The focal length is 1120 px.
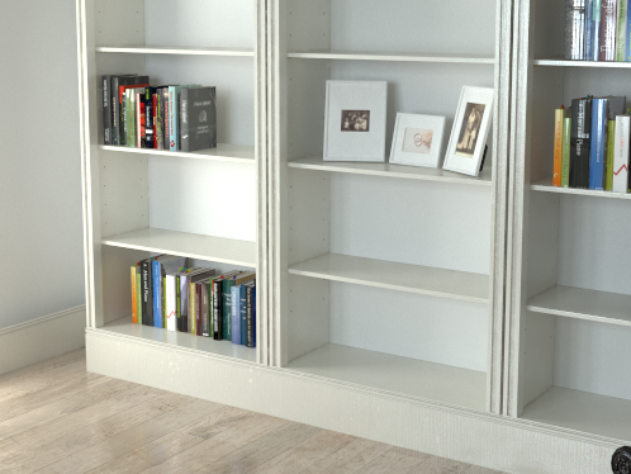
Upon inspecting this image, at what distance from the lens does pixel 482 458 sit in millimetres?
3884

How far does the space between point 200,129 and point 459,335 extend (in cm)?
132

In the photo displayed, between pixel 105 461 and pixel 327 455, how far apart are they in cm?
77

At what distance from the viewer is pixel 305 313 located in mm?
4467

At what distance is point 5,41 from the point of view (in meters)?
4.79

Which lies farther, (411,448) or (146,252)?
(146,252)

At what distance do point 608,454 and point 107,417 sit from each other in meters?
1.89

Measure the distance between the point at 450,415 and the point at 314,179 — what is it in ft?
3.55

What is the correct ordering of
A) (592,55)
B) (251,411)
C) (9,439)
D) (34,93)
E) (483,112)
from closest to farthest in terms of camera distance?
(592,55), (483,112), (9,439), (251,411), (34,93)

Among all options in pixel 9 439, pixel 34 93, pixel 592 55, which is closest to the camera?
pixel 592 55

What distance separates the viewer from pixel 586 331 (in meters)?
4.00

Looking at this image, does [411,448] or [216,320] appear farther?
[216,320]

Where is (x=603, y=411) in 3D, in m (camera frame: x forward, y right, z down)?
(3.85, 0.98, 0.59)

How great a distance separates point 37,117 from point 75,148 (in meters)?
0.28

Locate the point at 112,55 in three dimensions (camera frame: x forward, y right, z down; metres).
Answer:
(4.77, -0.86, -0.77)

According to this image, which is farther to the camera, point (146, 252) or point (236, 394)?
point (146, 252)

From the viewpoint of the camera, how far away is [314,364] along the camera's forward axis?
14.3 feet

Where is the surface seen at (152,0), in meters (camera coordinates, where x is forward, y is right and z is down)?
(4.87, -0.71, -1.03)

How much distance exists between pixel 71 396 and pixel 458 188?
1.78 meters

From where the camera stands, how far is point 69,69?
5.11 metres

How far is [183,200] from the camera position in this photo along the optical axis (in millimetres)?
4955

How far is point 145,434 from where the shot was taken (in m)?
4.19

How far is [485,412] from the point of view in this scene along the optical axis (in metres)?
3.85
